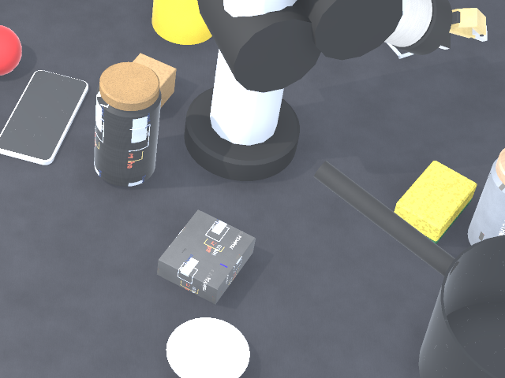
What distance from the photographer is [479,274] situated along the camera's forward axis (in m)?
1.36

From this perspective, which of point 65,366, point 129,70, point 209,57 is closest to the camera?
point 65,366

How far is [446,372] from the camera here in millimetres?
1264

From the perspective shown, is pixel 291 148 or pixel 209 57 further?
pixel 209 57

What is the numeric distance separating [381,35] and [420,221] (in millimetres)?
220

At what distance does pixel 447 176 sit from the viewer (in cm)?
149.0

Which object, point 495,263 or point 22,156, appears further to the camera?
point 22,156

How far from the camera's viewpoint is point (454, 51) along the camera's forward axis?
168.8 cm

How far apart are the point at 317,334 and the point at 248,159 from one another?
230 mm

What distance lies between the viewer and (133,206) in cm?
144.5

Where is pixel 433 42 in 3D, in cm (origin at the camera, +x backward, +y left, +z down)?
(-146.4, -20.7, -16.7)

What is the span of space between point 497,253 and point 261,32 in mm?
339

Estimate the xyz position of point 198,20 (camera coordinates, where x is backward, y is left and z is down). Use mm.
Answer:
(-1608, 68, -212)

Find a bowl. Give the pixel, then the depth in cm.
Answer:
(207, 350), 132.2 cm

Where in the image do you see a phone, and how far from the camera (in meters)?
[43,117], 1.509 meters

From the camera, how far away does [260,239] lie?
143.4cm

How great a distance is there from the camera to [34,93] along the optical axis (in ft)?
5.03

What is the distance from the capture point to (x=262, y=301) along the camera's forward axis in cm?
137.7

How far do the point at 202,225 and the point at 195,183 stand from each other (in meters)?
0.09
